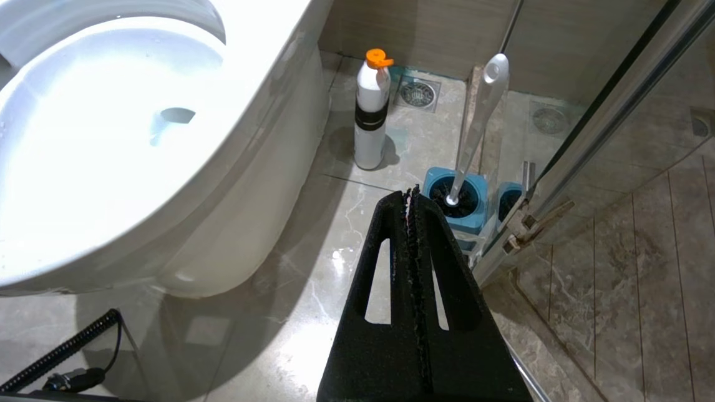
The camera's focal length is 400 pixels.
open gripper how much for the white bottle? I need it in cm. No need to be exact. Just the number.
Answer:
6
